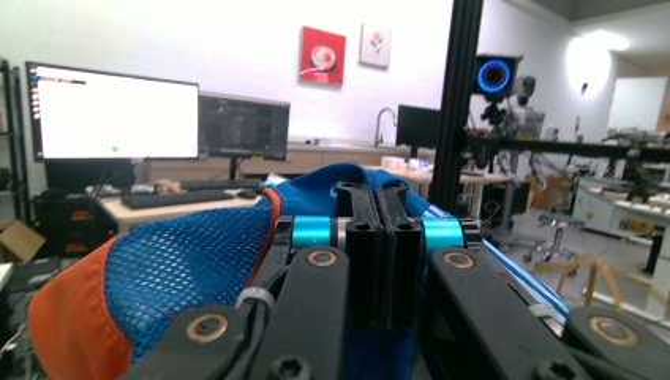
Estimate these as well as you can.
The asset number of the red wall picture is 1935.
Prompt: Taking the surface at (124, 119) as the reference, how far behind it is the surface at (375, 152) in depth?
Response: 1.67 meters

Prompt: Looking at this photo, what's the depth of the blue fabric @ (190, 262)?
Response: 0.10 meters

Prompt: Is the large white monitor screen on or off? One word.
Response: On

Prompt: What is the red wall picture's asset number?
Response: The red wall picture's asset number is 1935.

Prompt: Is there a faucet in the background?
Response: Yes, there is.

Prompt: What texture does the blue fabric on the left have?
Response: It has a mesh texture with many small holes.

